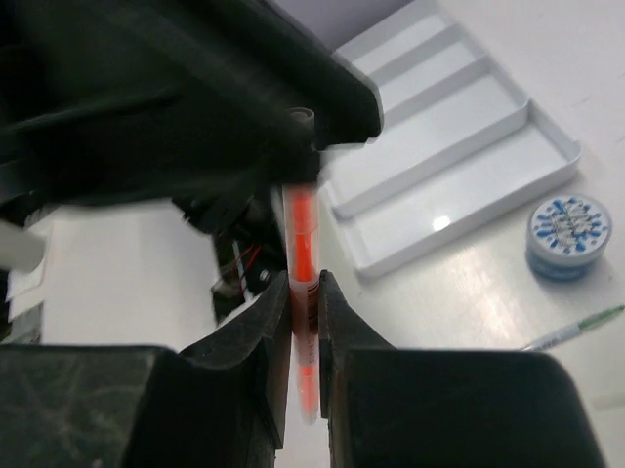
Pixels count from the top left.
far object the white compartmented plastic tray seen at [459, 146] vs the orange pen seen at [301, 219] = The white compartmented plastic tray.
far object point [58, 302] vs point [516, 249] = Point [58, 302].
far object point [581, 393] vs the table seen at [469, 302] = The table seen at [469, 302].
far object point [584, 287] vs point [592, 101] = Point [592, 101].
